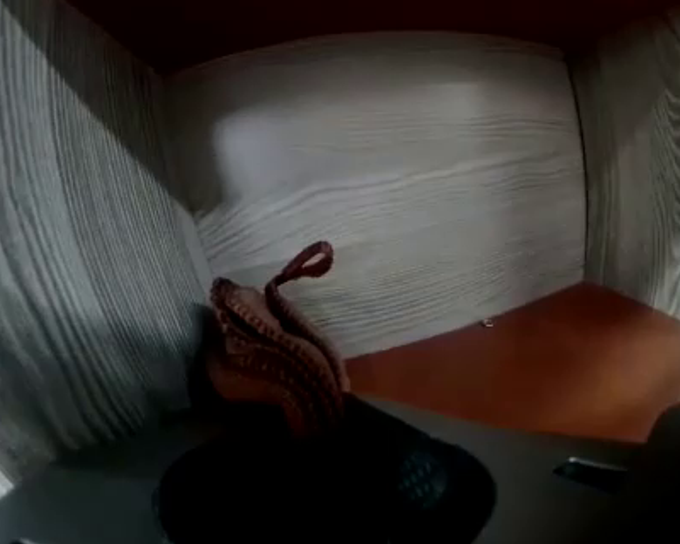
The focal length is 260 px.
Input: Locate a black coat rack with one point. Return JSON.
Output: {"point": null}
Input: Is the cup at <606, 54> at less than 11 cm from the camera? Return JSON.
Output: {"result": null}
